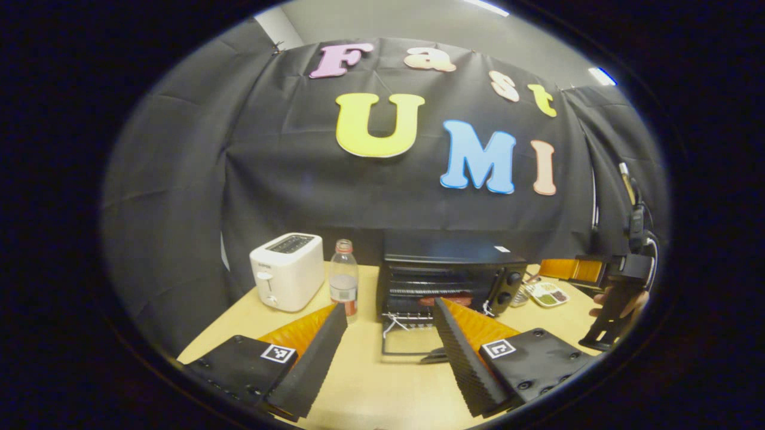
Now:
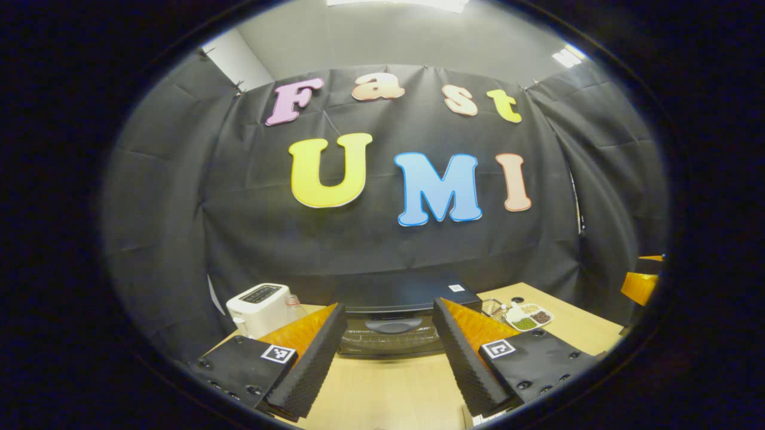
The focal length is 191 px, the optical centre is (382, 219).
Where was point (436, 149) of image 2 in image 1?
[481, 123]
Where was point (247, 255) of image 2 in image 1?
[272, 205]
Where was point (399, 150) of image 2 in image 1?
[447, 117]
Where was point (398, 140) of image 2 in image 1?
[446, 108]
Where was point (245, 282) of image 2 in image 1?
[265, 233]
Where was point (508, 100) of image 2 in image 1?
[546, 95]
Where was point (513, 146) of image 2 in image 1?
[546, 135]
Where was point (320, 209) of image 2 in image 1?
[364, 159]
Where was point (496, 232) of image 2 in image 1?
[523, 210]
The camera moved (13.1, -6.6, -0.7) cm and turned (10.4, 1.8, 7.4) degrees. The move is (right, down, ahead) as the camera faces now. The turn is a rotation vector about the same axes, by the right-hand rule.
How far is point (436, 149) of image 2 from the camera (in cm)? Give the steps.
In image 1: (481, 123)
Lens distortion: too large to triangulate
Depth by eye: about 79.4 cm
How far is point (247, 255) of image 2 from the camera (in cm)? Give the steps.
In image 1: (272, 205)
Lens distortion: too large to triangulate
Depth by eye: about 71.7 cm
